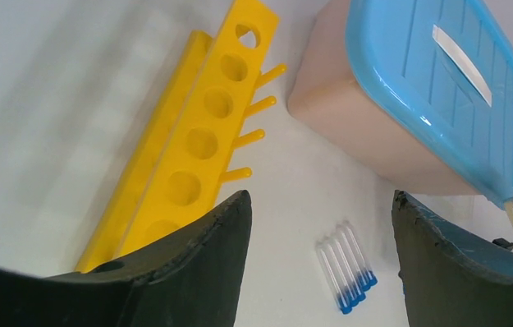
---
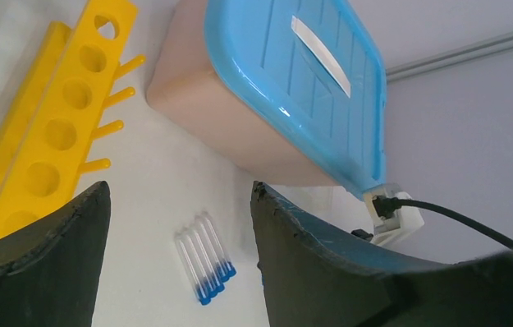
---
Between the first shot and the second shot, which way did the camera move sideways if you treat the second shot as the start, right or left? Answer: left
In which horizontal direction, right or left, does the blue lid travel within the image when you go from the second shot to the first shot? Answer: right
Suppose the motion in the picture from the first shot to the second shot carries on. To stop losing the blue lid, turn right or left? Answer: left
